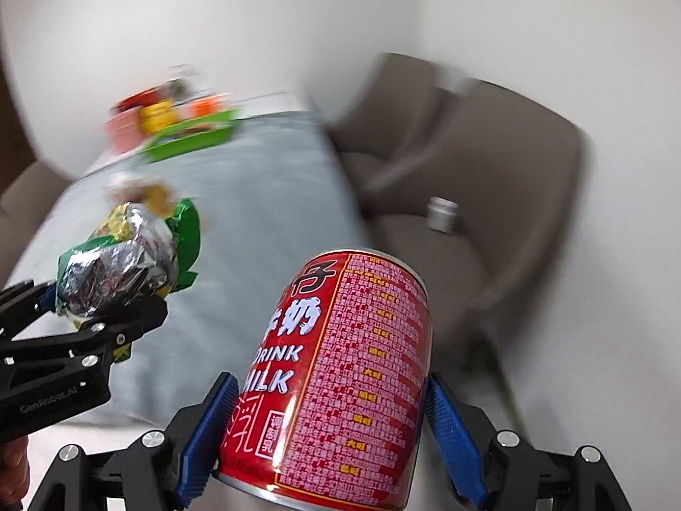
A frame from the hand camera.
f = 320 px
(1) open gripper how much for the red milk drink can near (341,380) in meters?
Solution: Maybe 0.058 m.
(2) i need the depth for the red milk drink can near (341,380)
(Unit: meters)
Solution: Depth: 0.087 m.
